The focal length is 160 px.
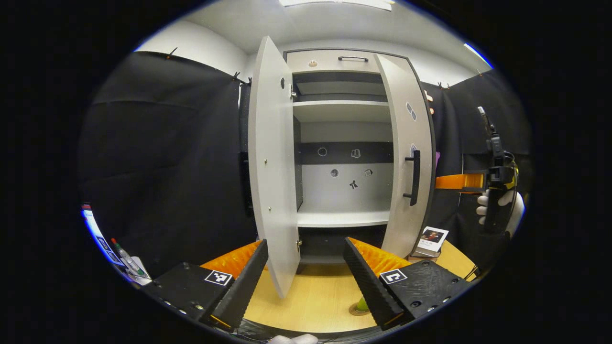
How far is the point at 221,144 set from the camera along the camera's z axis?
88.2cm

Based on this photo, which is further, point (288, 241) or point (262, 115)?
point (288, 241)

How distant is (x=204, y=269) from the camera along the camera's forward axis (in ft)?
0.216

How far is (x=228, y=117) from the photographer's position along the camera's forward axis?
35.85 inches

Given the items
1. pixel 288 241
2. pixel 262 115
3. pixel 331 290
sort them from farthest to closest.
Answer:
pixel 331 290 → pixel 288 241 → pixel 262 115

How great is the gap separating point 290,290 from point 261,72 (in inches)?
31.10

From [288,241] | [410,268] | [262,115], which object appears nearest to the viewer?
[410,268]

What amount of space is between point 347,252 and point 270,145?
9.56 inches

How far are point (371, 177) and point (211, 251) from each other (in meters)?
1.094

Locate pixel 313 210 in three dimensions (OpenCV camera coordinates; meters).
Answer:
(0.018, 0.173, 0.639)

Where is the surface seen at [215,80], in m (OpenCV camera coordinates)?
(-0.625, -0.712, 0.695)

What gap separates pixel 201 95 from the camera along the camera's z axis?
0.632 meters

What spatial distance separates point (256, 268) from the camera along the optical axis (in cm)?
10.4

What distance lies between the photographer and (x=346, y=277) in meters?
0.533

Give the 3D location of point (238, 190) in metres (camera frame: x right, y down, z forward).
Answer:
(-0.522, 0.129, 1.054)

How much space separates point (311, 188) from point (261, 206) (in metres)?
0.527

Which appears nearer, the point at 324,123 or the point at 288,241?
the point at 288,241

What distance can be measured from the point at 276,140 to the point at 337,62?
0.421m

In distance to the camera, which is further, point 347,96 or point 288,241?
point 347,96

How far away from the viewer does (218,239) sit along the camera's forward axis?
2.681 feet

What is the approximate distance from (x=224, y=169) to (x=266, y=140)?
2.689 ft

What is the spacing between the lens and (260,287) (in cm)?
48.8

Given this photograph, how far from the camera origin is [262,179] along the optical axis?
248 millimetres
